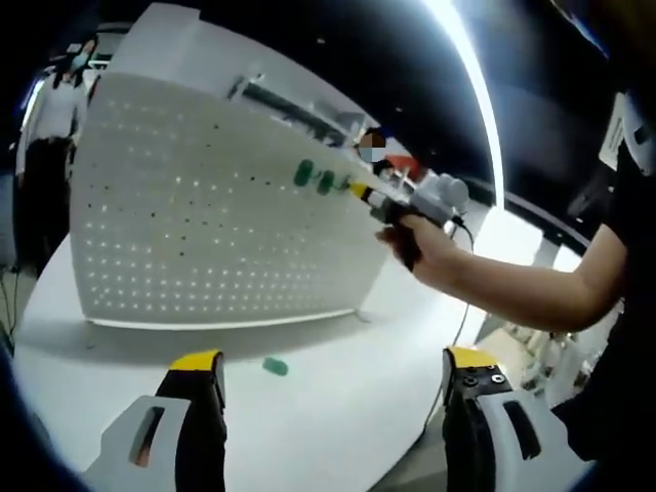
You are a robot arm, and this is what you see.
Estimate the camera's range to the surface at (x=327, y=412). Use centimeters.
28.6 centimeters

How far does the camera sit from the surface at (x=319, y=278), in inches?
18.8 inches

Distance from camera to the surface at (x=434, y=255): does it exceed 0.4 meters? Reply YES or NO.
NO

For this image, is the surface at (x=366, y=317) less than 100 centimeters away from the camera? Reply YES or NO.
YES

